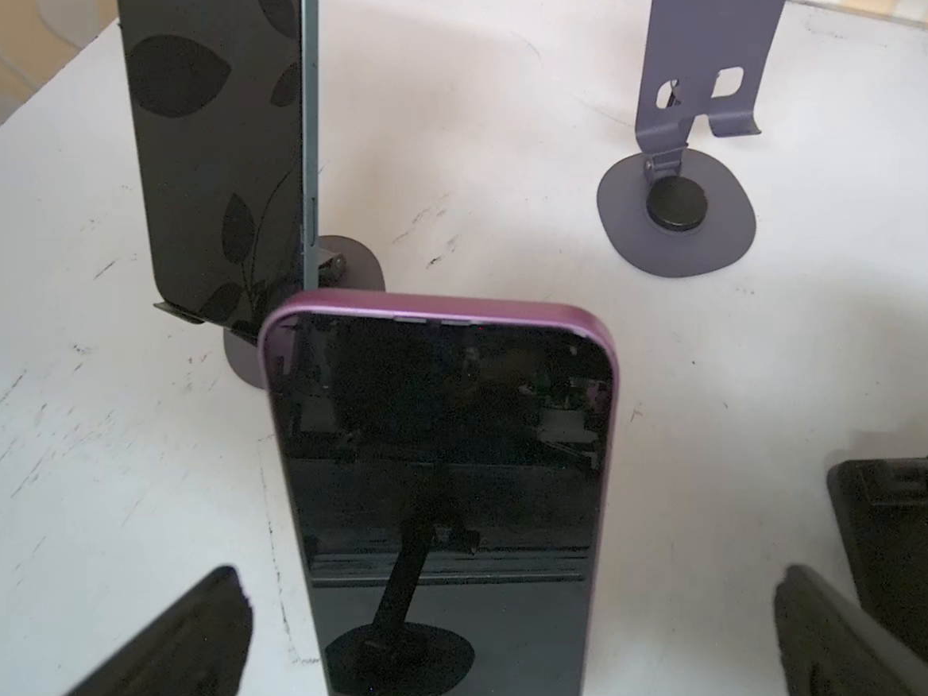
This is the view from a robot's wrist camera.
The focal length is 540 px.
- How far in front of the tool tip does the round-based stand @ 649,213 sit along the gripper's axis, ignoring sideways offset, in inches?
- Depth-wise, along the approach, the round-based stand @ 649,213 lies in front of the fingers by 8.6 in.
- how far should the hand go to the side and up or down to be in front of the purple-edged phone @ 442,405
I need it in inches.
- The end effector points straight at the purple-edged phone after shifting 0.5 in to the left and 0.8 in up.
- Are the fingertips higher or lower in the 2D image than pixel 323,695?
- The fingertips are higher in the 2D image.
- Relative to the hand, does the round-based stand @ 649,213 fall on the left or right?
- For alignment with the round-based stand @ 649,213, the direction of travel is right.
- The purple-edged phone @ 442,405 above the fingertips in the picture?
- Yes.
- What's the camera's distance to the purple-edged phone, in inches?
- The range from the camera to the purple-edged phone is 4.2 in.
